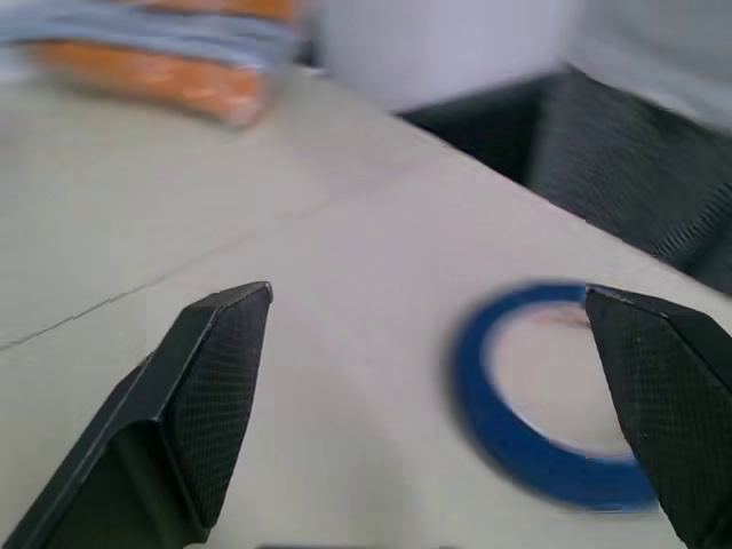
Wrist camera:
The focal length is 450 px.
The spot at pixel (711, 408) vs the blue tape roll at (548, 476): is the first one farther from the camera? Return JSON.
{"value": false}
